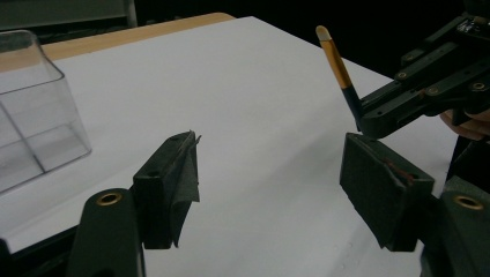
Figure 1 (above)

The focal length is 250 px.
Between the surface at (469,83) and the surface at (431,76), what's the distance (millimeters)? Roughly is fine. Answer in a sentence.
Measured in 3D, the distance from the surface at (469,83) to the surface at (431,76) is 31 mm.
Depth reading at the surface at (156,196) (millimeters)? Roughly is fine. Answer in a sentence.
The distance from the camera to the surface at (156,196) comes out to 72 mm.
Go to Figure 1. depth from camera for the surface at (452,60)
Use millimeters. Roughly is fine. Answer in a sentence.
As far as I can tell, the surface at (452,60) is 236 mm from the camera.
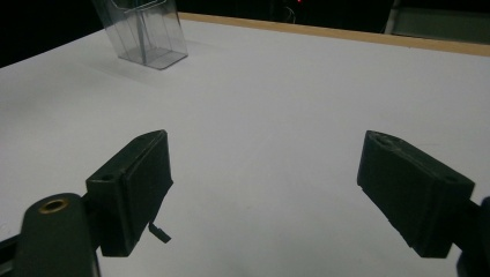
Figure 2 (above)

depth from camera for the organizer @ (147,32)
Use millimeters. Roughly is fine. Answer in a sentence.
From the viewpoint of this photo, the organizer @ (147,32) is 344 mm away.
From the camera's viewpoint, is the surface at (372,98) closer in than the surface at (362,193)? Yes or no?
No
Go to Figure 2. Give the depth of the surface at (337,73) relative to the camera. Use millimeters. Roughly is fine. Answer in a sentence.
The surface at (337,73) appears at a camera distance of 324 mm.
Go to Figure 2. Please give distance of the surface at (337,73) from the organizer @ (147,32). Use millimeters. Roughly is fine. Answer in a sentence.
A straight line from the surface at (337,73) to the organizer @ (147,32) would be 263 mm long.
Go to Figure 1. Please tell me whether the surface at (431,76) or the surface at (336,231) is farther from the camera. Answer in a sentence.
Checking the surface at (431,76) against the surface at (336,231), the farther from the camera turns out to be the surface at (336,231).
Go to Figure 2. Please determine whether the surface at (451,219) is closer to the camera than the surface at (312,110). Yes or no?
Yes
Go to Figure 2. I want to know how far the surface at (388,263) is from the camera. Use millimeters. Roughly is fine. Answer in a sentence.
Relative to the camera, the surface at (388,263) sits at a depth of 153 mm.
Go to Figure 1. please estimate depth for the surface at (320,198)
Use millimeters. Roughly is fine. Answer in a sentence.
Relative to the camera, the surface at (320,198) sits at a depth of 347 mm.
